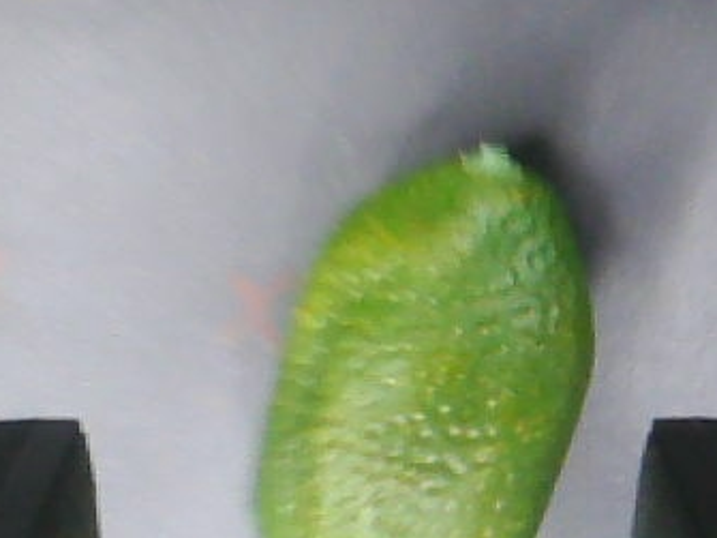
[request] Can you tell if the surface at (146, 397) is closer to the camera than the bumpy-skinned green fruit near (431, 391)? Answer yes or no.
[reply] no
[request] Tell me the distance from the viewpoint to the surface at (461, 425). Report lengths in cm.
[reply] 16.2 cm
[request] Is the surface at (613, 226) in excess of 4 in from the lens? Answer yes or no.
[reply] yes
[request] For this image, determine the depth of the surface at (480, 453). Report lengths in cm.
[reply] 16.2 cm
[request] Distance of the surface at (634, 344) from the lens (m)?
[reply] 0.198 m
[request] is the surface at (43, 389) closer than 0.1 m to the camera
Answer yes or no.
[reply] no
